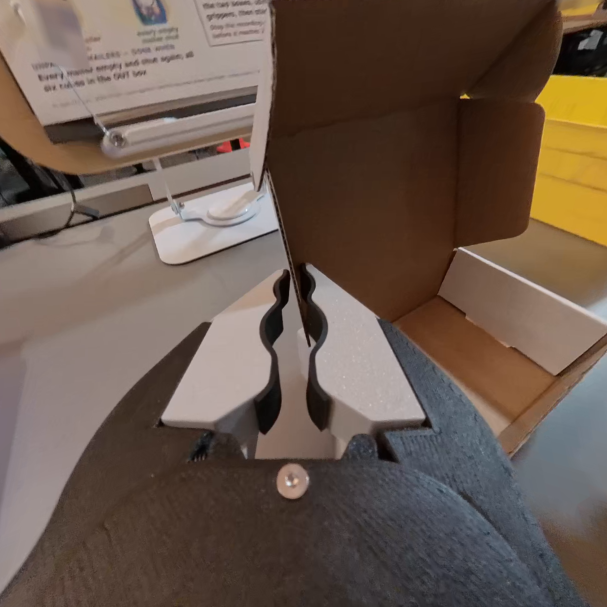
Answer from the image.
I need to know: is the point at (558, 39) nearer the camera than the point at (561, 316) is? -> yes
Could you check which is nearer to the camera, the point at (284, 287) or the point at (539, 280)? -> point at (284, 287)
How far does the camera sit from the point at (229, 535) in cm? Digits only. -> 4.4
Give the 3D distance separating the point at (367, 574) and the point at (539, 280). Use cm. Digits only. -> 31.5
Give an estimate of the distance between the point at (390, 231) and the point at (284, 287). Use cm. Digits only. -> 10.5
